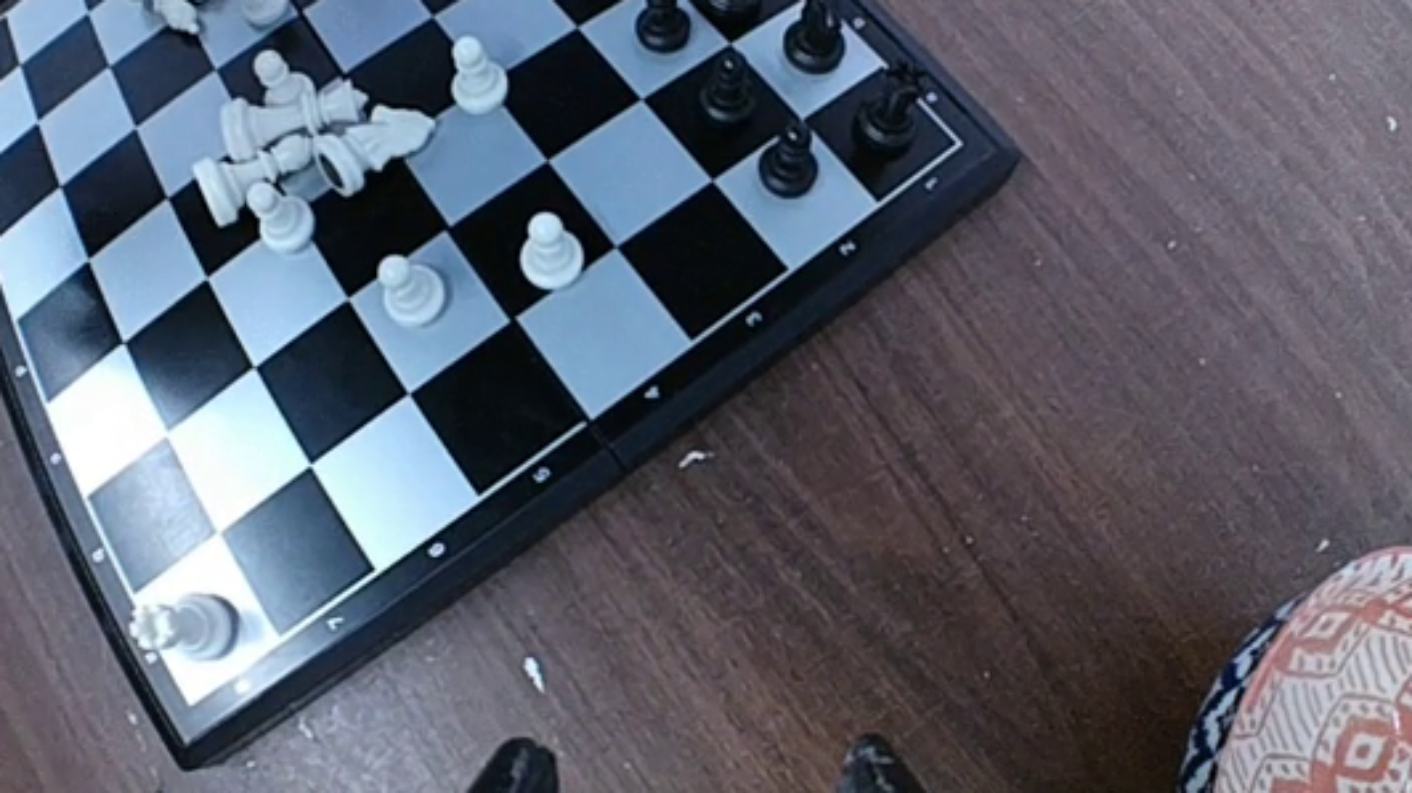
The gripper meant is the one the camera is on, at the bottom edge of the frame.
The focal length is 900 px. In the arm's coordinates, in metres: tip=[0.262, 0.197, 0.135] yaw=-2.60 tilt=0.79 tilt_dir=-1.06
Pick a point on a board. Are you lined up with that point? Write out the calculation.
Board: at (261, 446)
Going straight down, the gripper lands at: (678, 703)
Gap right in the image ≈ -0.107 m
Gap up in the image ≈ 0.061 m
Image right, in the arm's axes = (cos(yaw), sin(yaw)) = (cos(-2.60), sin(-2.60)) = (-0.857, -0.516)
Image up, in the arm's axes = (-sin(yaw), cos(yaw)) = (0.516, -0.857)
Move = gap right × image right + gap up × image up = -0.107 × (-0.857, -0.516) + 0.061 × (0.516, -0.857) = (0.123, 0.003) m
New position = tip + move = (0.262, 0.197) + (0.123, 0.003) = (0.385, 0.200) m
Length of the move = √(0.123² + 0.003²) = 0.123 m
Lined up (within 0.02 m)? 0.123 ≥ 0.02, so no
